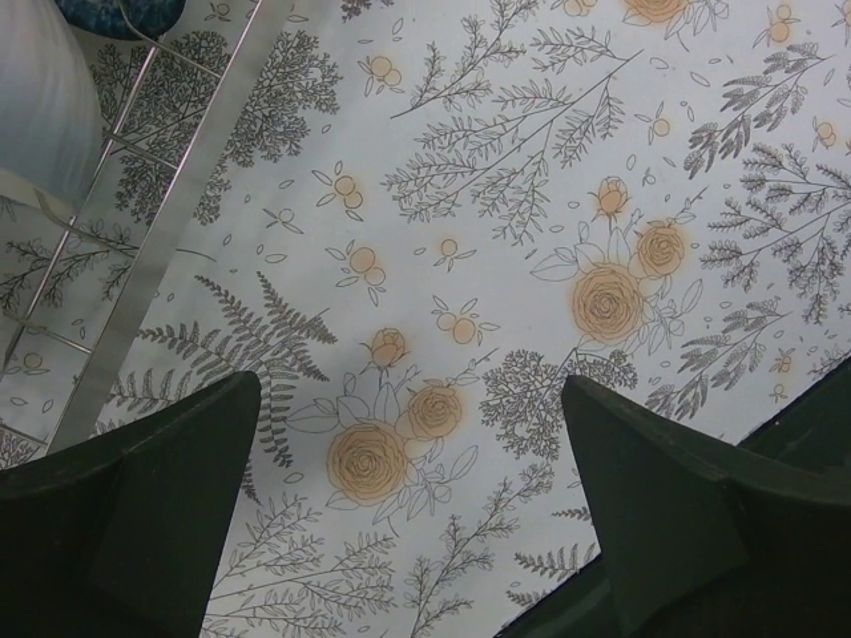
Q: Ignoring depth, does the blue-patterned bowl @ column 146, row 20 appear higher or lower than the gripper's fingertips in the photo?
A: higher
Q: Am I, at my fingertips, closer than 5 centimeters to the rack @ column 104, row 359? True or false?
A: false
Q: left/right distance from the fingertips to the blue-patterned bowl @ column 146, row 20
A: left 9.7 centimeters
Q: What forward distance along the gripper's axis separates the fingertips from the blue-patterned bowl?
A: roughly 12.3 centimeters
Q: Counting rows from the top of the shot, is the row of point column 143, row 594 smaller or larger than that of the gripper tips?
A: larger
